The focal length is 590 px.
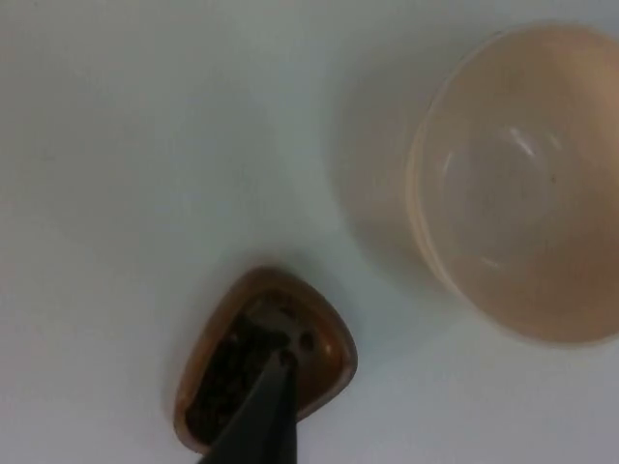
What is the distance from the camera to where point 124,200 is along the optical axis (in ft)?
0.957

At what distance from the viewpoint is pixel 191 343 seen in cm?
29.6

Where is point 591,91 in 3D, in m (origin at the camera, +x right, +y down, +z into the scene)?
(0.140, -0.076, 0.300)

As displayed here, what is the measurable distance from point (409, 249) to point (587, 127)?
115mm

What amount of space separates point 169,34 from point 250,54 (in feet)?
0.134

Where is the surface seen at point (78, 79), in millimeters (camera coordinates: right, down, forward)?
(-114, -79, 290)

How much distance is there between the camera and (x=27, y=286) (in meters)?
0.282

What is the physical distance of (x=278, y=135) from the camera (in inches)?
12.12

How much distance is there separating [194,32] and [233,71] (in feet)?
0.088

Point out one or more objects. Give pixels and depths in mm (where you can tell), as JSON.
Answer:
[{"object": "bowl", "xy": [518, 184], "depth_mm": 332}, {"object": "cup", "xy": [260, 367]}]

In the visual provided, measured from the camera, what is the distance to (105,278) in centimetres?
28.9

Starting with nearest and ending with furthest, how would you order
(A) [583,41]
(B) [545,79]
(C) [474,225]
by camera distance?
(A) [583,41] → (B) [545,79] → (C) [474,225]

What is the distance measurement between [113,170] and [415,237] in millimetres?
159

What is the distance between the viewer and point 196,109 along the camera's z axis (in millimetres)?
300

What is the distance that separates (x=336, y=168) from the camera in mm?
313

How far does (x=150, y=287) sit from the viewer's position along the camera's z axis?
0.293 meters

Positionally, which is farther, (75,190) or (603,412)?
(603,412)

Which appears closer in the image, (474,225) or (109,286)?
(109,286)
